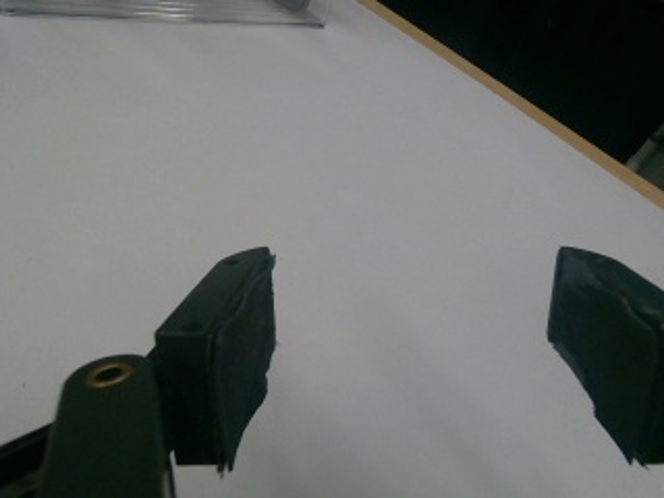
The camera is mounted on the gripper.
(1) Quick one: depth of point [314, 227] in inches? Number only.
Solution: 8.8
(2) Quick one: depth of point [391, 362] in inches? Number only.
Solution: 7.1
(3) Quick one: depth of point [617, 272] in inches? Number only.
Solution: 3.3
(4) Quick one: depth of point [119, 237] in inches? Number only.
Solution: 7.4
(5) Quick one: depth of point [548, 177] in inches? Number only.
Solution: 13.1
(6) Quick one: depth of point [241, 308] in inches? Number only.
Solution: 3.0
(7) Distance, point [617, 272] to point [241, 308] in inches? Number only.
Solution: 2.8
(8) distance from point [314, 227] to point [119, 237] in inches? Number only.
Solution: 3.3
